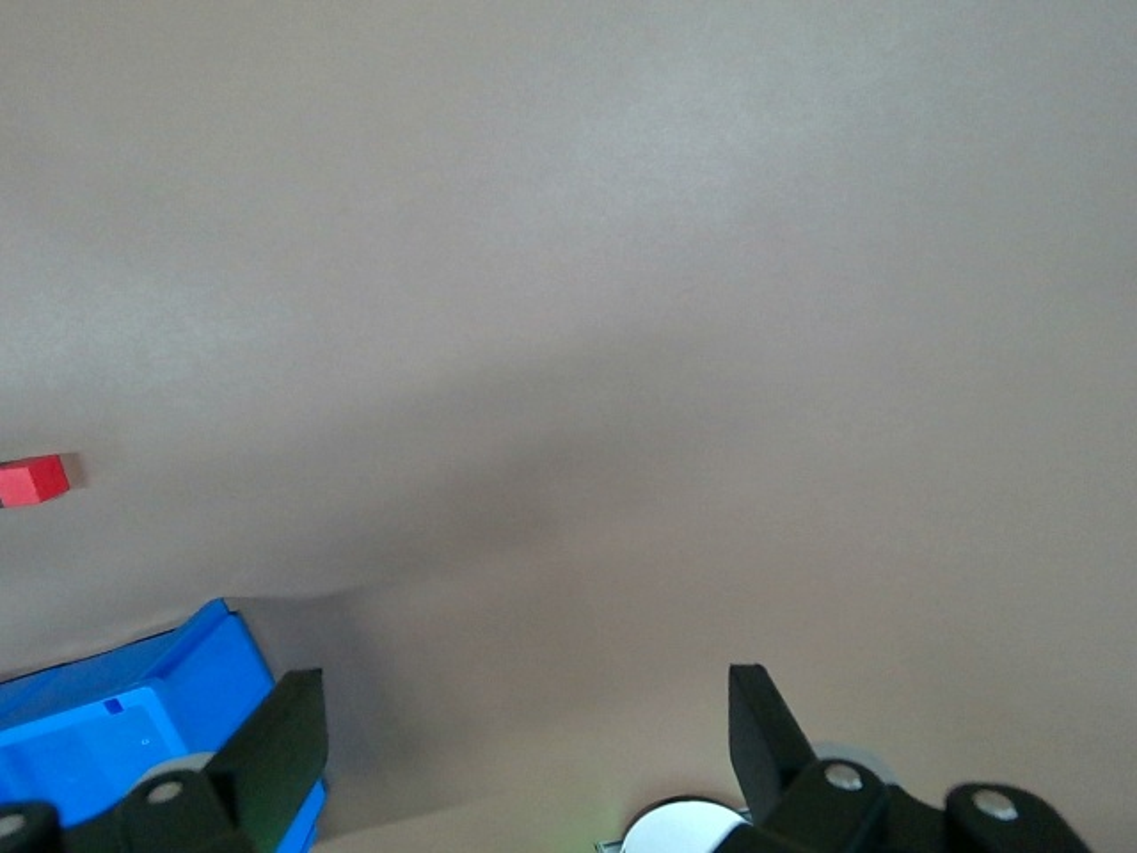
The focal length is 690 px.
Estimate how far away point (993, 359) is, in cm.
56.8
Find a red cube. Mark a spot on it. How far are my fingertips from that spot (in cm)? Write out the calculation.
Where the fingertips would meet: at (527, 679), depth: about 16.4 cm
Red cube: at (32, 478), depth: about 59.0 cm
Ahead = object depth - fingertip depth = 59.0 - 16.4 = 42.6 cm
Right of the fingertips: about -45.7 cm
Down from the fingertips: about -1.7 cm
Straight-line distance = sqrt(ahead^2 + right^2 + down^2) = sqrt(42.6^2 + (-45.7)^2 + (-1.7)^2) = 62.5 cm
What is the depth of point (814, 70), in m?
0.516
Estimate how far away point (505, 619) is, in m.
0.653
